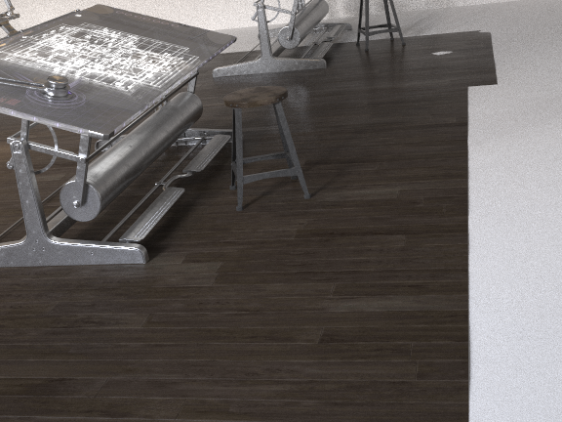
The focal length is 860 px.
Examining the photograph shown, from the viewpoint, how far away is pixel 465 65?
6.47 m

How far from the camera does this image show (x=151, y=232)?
4.05 m

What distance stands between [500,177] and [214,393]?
2057 mm

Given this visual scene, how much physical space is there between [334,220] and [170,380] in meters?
1.35

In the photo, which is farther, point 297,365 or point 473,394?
point 297,365

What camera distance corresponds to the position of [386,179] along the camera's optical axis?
4.34m

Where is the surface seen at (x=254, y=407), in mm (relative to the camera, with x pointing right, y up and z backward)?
(-80, -580, -2615)

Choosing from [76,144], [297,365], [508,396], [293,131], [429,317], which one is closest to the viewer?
[508,396]

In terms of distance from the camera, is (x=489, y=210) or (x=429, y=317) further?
(x=489, y=210)

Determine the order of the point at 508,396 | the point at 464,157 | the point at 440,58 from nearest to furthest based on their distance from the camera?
the point at 508,396 → the point at 464,157 → the point at 440,58

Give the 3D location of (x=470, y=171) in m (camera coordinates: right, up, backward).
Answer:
(0.94, 0.20, -4.30)

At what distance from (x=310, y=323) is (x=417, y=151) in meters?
1.90

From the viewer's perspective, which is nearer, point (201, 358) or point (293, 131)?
point (201, 358)

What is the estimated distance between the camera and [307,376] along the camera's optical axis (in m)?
2.74

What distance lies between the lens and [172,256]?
12.3ft

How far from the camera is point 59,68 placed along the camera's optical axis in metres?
3.99

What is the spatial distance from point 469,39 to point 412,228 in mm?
4135

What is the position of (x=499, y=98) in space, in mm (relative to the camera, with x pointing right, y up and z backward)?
(1393, 721, -5511)

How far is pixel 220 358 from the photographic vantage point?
114 inches

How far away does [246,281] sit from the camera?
342 centimetres

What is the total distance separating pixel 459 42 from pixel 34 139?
3639 mm

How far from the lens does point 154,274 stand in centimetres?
360

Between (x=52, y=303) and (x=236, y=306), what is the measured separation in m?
0.78
